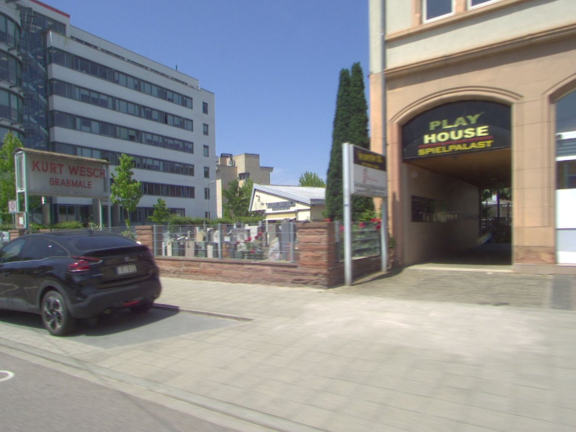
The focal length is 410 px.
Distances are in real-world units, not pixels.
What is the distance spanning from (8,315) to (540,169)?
11268mm

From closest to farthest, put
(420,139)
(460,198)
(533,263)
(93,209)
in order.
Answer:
(533,263)
(420,139)
(460,198)
(93,209)

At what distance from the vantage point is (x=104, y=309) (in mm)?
5946

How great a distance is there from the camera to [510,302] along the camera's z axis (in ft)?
22.5

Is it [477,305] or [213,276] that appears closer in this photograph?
[477,305]

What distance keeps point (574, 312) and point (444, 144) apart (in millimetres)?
5274

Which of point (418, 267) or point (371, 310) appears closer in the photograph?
point (371, 310)

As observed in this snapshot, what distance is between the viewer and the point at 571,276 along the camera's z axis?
8.76m

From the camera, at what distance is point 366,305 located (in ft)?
23.5

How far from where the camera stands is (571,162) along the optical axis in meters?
9.34

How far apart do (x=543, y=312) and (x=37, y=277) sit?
765 cm

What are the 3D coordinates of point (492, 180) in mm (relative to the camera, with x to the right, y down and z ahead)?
(7513, -1247, 15778)

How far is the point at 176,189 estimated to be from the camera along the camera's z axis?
55918 millimetres

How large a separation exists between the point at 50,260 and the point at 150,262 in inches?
60.4

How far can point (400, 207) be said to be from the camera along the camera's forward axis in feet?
35.7

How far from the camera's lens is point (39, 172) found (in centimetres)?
1695

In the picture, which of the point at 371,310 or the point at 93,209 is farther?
the point at 93,209

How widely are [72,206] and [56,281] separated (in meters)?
47.7

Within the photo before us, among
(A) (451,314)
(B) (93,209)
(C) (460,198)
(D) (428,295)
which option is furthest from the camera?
(B) (93,209)

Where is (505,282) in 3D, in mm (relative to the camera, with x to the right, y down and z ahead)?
(4425, 1306, 8668)

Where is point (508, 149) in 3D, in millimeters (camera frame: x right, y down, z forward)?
(4992, -1426, 9792)

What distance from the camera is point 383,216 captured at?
34.5ft

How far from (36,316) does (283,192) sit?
68.0ft
